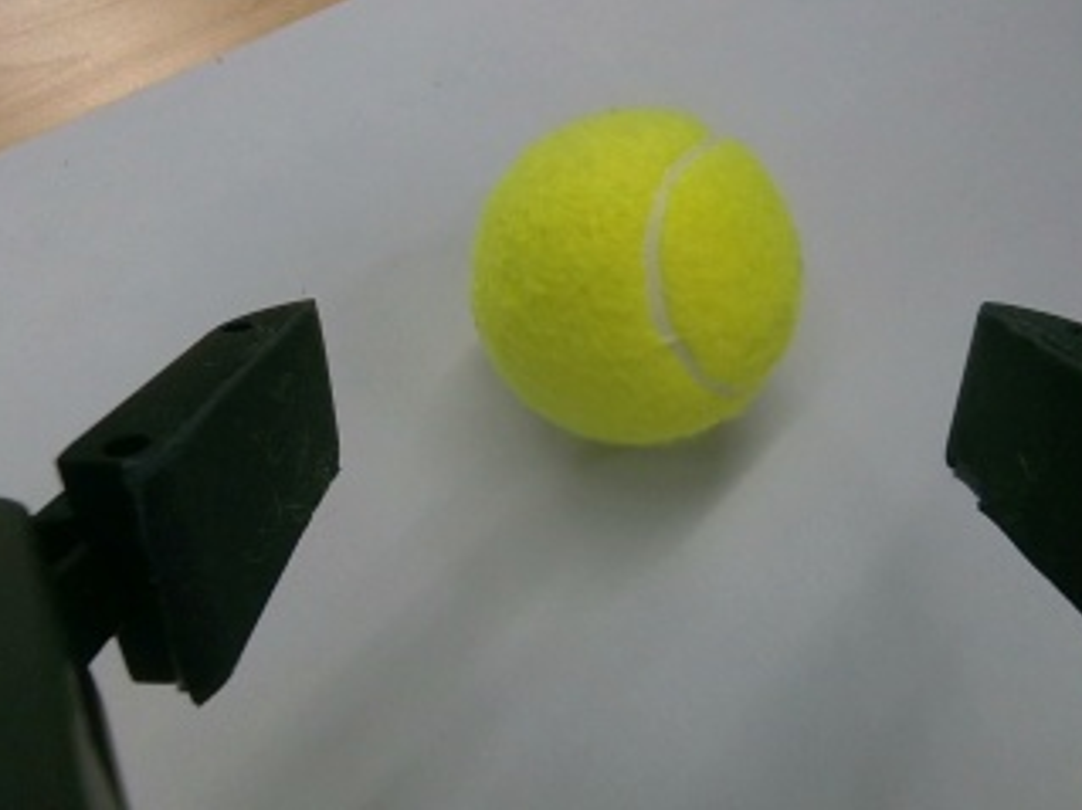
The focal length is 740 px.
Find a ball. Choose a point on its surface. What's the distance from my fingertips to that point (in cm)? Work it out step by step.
Where the fingertips would meet: at (629, 371), depth ≈ 10.8 cm
Ball: at (639, 279), depth ≈ 12.0 cm
Forward = object depth - fingertip depth = 12.0 - 10.8 = 1.2 cm
Right of the fingertips ≈ 0.2 cm
Down from the fingertips ≈ -1.6 cm
Straight-line distance = √(forward² + right² + down²) = √(1.2² + 0.2² + (-1.6)²) = 2.0 cm
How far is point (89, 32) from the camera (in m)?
0.253
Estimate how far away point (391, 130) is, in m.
0.210
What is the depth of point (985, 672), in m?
0.151
